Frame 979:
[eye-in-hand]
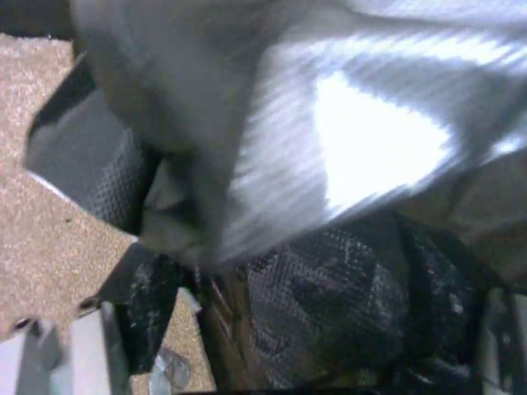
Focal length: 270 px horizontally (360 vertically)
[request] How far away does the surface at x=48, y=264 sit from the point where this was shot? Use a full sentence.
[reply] Looking through the camera, the surface at x=48, y=264 is about 291 mm away.
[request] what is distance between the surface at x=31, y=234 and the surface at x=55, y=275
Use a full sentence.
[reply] Taking depth into account, the surface at x=31, y=234 and the surface at x=55, y=275 are 44 mm apart.
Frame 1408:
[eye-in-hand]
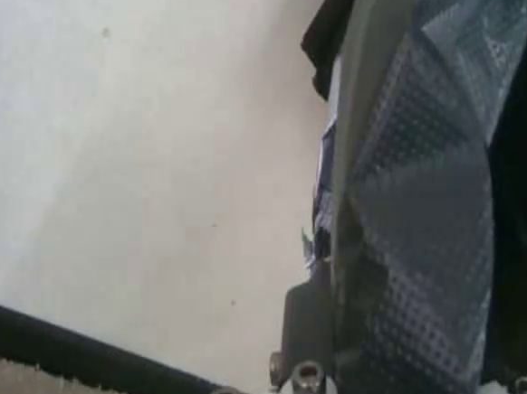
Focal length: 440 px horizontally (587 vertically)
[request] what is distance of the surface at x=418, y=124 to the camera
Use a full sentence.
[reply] The surface at x=418, y=124 has a depth from the camera of 99 mm.
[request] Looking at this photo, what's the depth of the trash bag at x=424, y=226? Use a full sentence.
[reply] The trash bag at x=424, y=226 appears at a camera distance of 94 mm.
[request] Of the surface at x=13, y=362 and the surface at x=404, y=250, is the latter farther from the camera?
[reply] No.
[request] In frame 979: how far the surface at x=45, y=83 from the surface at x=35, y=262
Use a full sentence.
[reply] The surface at x=45, y=83 and the surface at x=35, y=262 sit about 174 mm from each other.
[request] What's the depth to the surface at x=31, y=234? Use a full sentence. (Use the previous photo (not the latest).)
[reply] The surface at x=31, y=234 lies at roughly 293 mm from the camera.
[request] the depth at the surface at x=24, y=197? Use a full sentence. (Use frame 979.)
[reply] Measured from the camera, the surface at x=24, y=197 is 300 mm away.
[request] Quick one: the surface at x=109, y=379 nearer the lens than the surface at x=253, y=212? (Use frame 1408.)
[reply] No.
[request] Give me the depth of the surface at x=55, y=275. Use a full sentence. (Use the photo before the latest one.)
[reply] Judging by eye, the surface at x=55, y=275 is 290 mm from the camera.
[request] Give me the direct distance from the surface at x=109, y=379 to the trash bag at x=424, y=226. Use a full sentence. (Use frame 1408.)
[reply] The trash bag at x=424, y=226 lies at a distance from the surface at x=109, y=379 of about 527 mm.
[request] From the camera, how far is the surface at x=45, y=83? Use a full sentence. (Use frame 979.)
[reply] Relative to the camera, the surface at x=45, y=83 sits at a depth of 339 mm.
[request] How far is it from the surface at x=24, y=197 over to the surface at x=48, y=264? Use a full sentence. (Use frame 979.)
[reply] As the crow flies, the surface at x=24, y=197 to the surface at x=48, y=264 is 67 mm.
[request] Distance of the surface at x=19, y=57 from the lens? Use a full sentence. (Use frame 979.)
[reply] The image puts the surface at x=19, y=57 at a depth of 337 mm.
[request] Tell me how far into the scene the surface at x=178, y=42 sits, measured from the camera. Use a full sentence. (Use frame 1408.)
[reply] The image puts the surface at x=178, y=42 at a depth of 361 mm.
